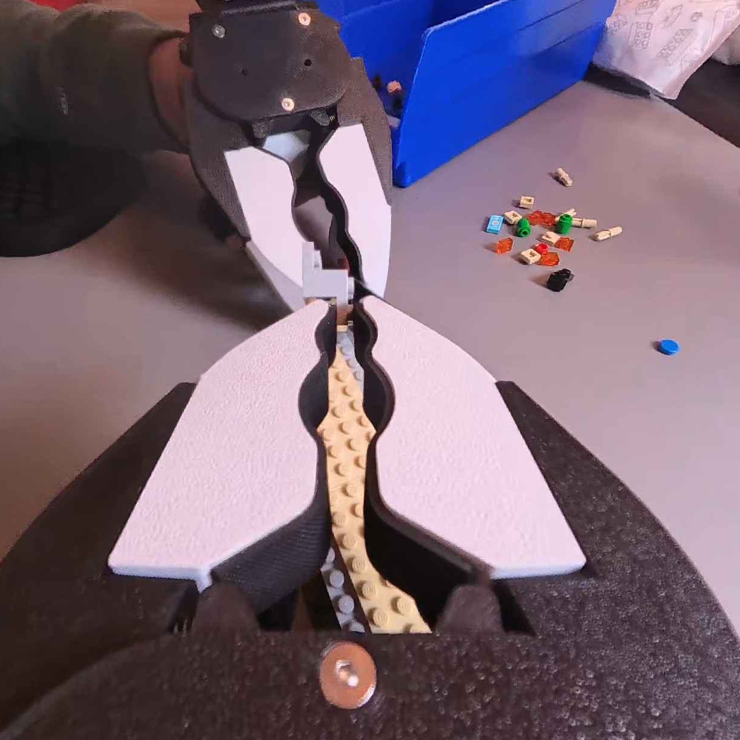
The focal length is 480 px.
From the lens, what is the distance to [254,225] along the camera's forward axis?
211 mm

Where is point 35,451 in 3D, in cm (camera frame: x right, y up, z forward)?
(-14.8, -3.4, 20.9)

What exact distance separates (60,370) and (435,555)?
0.24 m

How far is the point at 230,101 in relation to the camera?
20.1 cm

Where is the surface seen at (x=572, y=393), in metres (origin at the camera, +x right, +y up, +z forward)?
(0.091, -0.009, 0.227)

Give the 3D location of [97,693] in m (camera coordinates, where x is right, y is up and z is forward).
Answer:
(-0.027, -0.032, 0.049)

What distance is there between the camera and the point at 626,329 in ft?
0.82

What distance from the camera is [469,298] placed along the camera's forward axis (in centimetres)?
26.7

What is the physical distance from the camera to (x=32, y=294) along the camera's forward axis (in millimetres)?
273

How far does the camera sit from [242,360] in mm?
101

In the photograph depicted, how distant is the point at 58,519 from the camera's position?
0.227ft

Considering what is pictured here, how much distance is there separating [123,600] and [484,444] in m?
0.06

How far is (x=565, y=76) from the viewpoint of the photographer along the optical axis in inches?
16.47

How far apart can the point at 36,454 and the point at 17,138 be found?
11.07 inches

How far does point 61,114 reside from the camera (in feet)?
1.00
